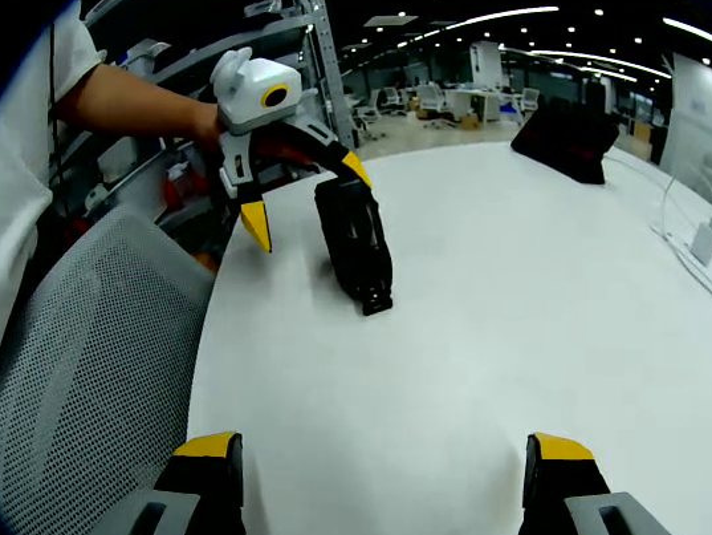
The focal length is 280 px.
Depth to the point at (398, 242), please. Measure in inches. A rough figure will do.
11 in
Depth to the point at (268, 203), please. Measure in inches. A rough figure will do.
19 in
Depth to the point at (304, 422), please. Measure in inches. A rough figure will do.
6 in
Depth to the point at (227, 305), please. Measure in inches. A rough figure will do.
10 in
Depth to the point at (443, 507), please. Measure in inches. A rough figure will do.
4 in
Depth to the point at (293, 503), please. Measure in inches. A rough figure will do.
4 in
